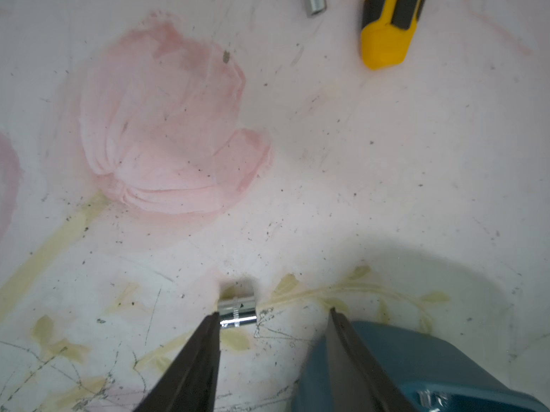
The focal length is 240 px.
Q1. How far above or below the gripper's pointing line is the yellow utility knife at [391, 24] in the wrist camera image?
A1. up: 4.2 in

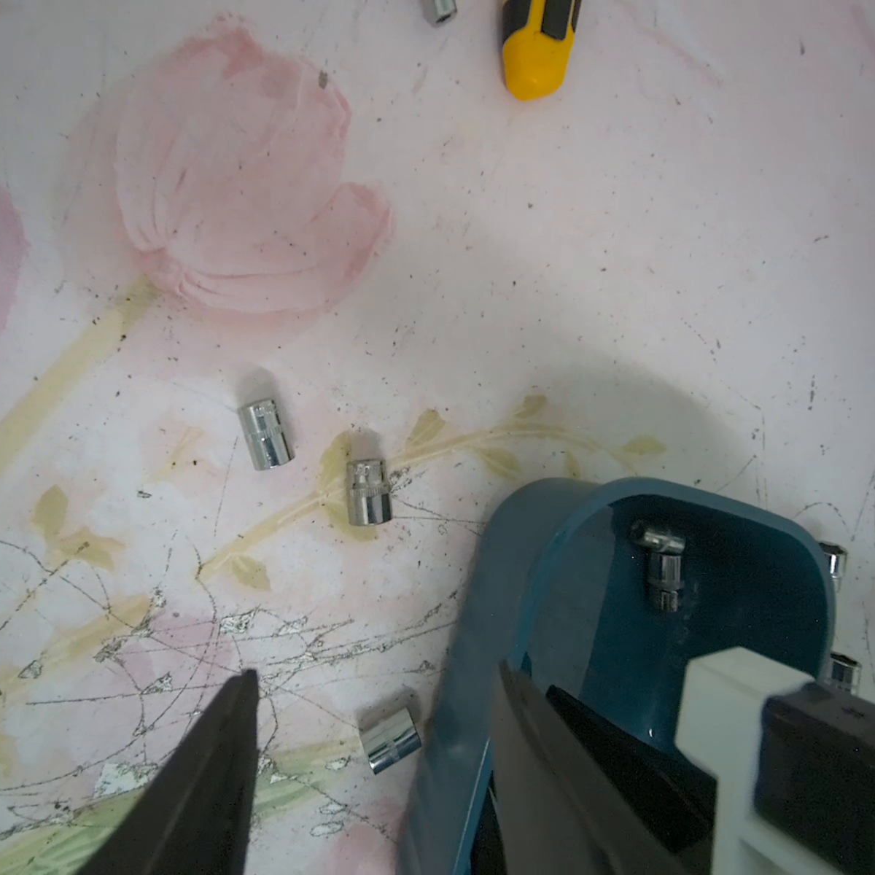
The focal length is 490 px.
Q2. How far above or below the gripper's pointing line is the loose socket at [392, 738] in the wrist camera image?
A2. down: 5.3 in

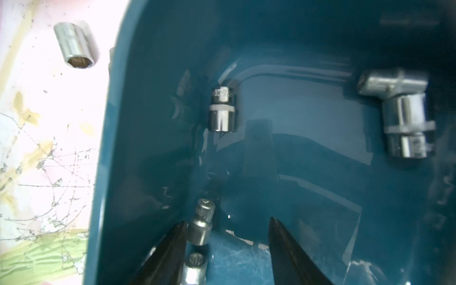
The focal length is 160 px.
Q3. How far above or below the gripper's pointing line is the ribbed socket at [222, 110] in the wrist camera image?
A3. up: 2.4 in

